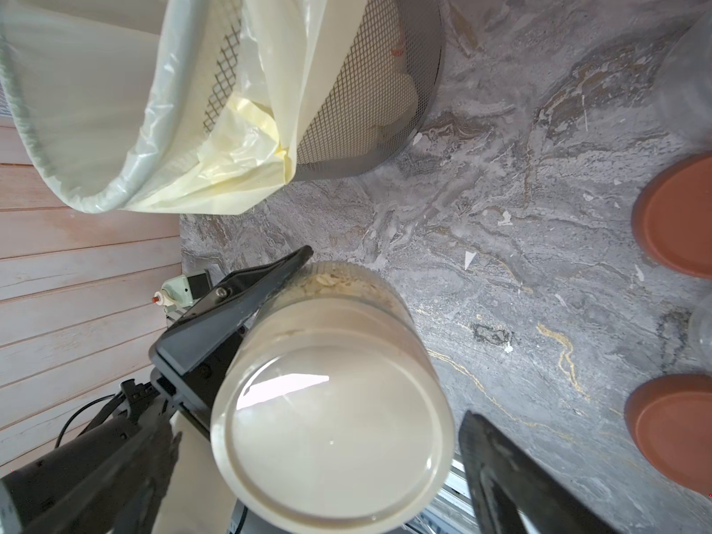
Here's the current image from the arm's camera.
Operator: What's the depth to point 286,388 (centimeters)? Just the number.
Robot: 9.1
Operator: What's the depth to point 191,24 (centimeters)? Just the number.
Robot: 8.4
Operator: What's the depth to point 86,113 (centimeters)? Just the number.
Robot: 20.6
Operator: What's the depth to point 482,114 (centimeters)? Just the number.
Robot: 30.2
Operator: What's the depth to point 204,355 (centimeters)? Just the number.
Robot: 13.7
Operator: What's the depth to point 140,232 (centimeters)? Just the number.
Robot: 58.4
